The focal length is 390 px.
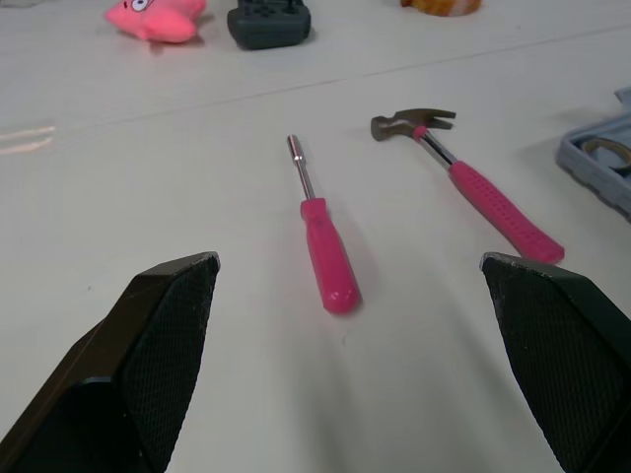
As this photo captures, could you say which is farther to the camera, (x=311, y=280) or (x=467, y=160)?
(x=467, y=160)

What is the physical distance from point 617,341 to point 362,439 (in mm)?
139

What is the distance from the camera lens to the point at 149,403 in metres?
0.063

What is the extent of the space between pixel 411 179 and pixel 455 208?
0.132 feet

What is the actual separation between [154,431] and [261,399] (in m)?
0.127

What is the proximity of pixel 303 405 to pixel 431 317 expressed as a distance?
8.4 centimetres

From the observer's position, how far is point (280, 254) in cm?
24.2

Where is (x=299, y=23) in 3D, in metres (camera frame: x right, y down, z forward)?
(-0.022, -0.247, 0.448)

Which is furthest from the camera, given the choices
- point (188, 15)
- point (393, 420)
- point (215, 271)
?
point (188, 15)

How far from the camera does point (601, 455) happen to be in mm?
62

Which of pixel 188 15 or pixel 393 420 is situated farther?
pixel 188 15

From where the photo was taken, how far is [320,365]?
0.197 meters

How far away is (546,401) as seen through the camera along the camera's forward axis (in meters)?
0.075

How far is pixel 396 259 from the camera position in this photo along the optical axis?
0.790ft

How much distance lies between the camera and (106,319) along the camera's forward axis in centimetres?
6.4

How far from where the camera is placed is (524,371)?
0.272 feet

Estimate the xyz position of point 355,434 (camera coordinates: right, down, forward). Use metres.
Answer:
(0.017, 0.091, 0.175)

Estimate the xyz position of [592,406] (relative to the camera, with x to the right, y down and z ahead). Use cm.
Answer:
(4.5, 2.8, 6.2)

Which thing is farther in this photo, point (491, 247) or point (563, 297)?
point (491, 247)

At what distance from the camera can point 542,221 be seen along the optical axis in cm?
26.2

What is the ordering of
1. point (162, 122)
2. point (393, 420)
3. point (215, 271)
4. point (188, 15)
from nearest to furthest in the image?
1. point (215, 271)
2. point (393, 420)
3. point (162, 122)
4. point (188, 15)

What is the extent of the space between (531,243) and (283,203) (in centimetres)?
16.3

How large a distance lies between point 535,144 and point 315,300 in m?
0.234
